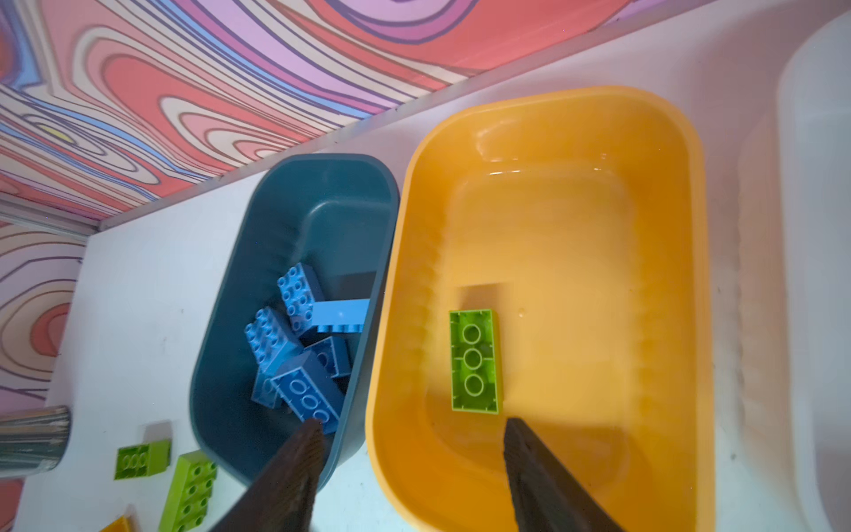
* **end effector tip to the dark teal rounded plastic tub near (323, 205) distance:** 0.272 m.
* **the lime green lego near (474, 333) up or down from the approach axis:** Down.
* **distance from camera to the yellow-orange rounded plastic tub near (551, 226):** 0.227 m.
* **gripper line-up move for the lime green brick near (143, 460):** Left 0.297 m; down 0.250 m.
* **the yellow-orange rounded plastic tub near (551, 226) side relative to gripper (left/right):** Right.
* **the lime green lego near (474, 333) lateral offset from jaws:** Right 0.051 m.
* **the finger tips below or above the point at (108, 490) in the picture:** Above.
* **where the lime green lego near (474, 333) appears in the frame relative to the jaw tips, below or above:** Above.
